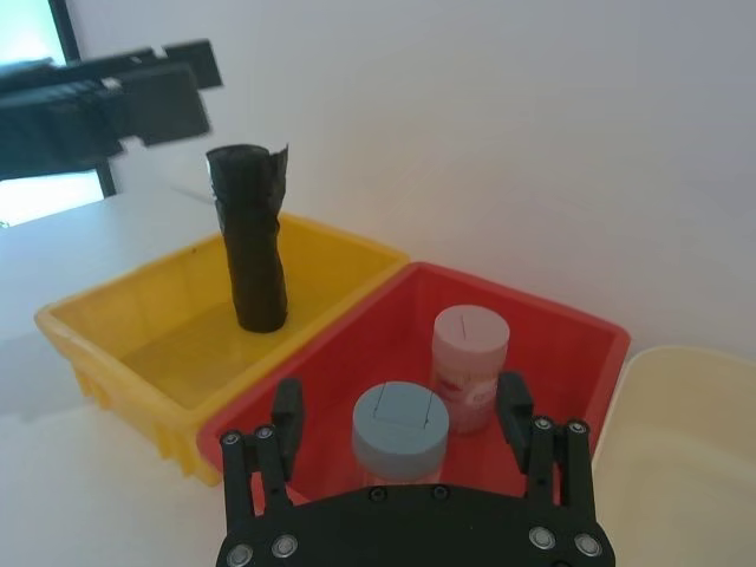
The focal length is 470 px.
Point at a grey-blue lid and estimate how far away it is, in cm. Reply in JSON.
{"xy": [399, 419], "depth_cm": 25.2}
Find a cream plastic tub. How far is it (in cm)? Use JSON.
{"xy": [676, 454], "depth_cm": 33.3}
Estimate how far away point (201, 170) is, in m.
0.656
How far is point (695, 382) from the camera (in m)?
0.322
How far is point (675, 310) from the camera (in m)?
0.386
